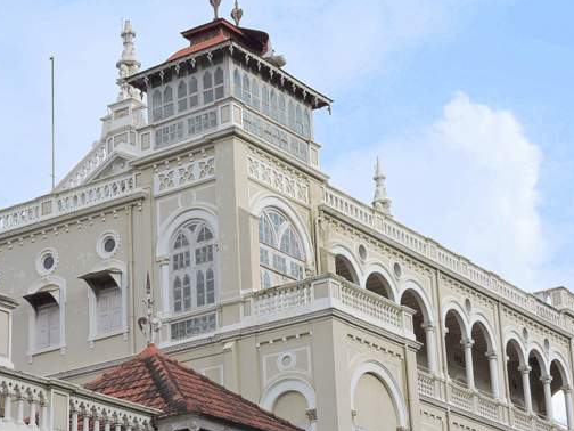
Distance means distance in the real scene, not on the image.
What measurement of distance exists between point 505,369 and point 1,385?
1266 inches

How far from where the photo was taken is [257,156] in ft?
130

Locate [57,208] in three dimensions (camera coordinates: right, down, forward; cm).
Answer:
(-633, -20, 4225)

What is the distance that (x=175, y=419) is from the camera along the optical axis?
71.7 ft

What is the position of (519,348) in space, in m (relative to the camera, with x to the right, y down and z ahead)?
(7.85, 4.47, 51.29)

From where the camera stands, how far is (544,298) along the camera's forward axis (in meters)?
55.2

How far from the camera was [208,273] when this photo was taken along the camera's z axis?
38714 millimetres

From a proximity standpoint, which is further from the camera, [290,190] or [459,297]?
[459,297]

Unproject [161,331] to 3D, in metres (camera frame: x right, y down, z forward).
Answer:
(-3.19, 2.93, 38.72)

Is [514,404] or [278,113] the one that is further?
[514,404]

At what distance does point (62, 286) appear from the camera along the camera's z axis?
136 feet

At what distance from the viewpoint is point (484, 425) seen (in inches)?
1846

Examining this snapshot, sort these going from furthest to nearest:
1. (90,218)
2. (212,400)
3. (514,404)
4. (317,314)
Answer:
1. (514,404)
2. (90,218)
3. (317,314)
4. (212,400)

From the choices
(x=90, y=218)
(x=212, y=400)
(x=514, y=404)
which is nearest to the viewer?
(x=212, y=400)

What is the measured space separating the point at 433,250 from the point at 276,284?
396 inches

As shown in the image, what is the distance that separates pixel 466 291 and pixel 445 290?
57.8 inches

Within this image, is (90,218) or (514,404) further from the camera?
(514,404)

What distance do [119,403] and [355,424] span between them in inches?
551

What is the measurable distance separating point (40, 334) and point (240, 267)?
7106mm

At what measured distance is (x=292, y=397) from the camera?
3552 centimetres

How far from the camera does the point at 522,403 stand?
53.4m

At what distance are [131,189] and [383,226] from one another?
822 cm

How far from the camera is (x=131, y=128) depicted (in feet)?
150
